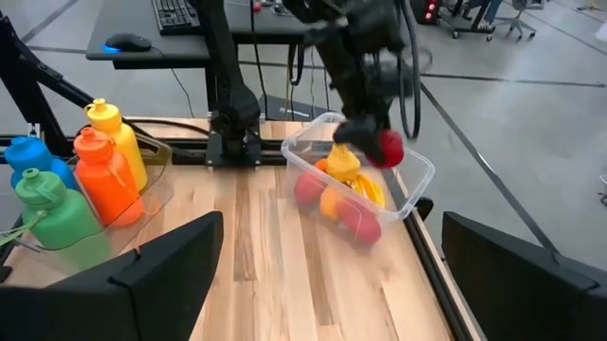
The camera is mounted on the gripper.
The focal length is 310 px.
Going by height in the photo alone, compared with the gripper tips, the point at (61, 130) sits higher.
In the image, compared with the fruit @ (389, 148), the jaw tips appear lower.
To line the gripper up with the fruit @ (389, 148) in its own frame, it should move 0.12 m right and 0.08 m down.
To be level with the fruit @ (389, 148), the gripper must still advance 0.36 m.
